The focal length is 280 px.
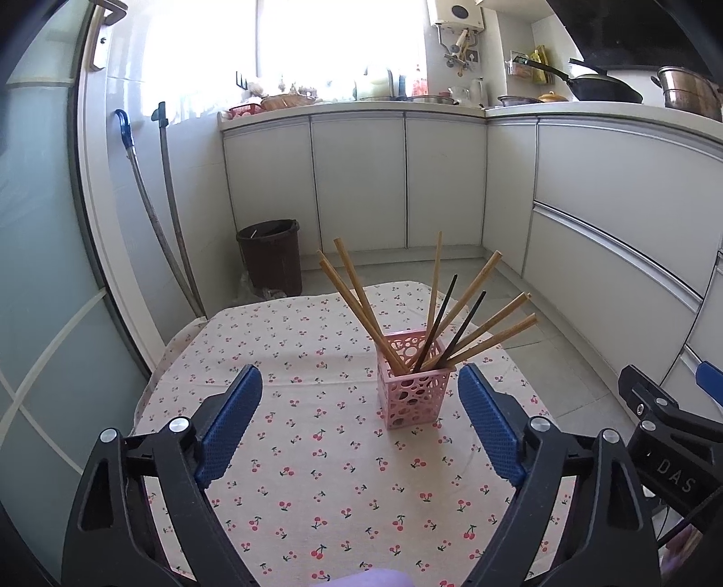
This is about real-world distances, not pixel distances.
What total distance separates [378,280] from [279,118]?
33.04 inches

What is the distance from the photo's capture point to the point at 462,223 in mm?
1274

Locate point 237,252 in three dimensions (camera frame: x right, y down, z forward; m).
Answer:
(-0.570, -0.195, 1.188)

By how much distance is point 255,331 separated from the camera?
1.662ft

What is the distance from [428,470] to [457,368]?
178mm

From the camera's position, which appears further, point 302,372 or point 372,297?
point 372,297

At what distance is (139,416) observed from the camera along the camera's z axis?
0.314 meters

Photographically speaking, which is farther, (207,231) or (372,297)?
(207,231)

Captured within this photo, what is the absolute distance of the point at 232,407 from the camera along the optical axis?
8.2 cm

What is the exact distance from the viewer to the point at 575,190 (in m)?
0.614

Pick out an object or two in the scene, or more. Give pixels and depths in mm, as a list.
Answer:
- pink perforated holder (415, 389): 284 mm
- brown waste bin (272, 258): 988 mm
- cherry-print tablecloth (316, 452): 294 mm

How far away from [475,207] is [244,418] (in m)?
1.373

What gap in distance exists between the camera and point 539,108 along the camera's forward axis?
0.631 metres

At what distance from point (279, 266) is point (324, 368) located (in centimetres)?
68.4

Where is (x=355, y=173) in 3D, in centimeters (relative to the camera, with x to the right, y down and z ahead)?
(-2.5, -52.4, 112.1)

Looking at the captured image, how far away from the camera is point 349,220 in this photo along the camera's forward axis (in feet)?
4.028

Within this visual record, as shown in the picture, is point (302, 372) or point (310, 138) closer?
point (302, 372)

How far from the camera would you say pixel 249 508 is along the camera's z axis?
221 mm
